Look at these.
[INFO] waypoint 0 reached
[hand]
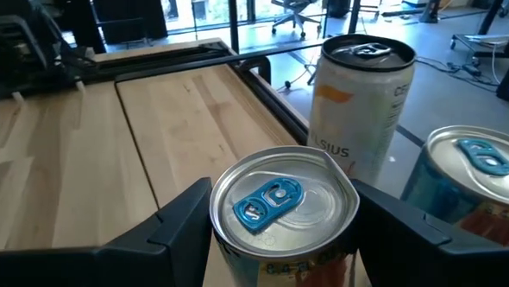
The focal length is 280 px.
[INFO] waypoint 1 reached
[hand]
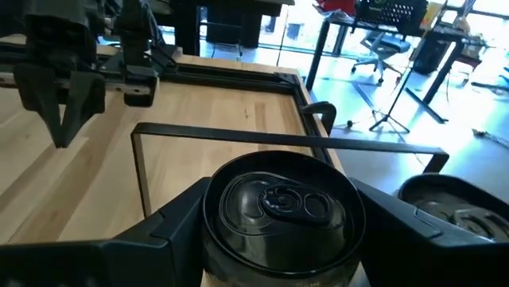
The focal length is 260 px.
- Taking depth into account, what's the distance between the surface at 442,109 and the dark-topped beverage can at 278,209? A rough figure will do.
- Roughly 356 centimetres.
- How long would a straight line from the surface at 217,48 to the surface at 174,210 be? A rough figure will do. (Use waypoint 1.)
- About 342 centimetres.
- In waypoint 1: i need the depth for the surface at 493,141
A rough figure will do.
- It's about 250 centimetres away.
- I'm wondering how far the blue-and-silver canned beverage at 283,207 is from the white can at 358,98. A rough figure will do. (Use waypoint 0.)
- Somewhere around 9 centimetres.
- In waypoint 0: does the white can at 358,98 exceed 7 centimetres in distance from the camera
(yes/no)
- yes
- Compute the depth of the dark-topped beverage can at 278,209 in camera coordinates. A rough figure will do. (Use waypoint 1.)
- The camera is 9 centimetres from the dark-topped beverage can at 278,209.
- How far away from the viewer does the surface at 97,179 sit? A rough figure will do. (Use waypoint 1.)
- The surface at 97,179 sits about 34 centimetres away.
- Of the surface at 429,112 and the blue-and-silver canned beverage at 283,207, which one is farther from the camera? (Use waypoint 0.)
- The surface at 429,112 is deeper.
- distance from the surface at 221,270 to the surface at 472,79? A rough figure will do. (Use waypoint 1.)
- Looks like 467 centimetres.
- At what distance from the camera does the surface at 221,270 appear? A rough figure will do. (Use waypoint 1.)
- Around 8 centimetres.
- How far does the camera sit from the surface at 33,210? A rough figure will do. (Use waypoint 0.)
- 33 centimetres, roughly.
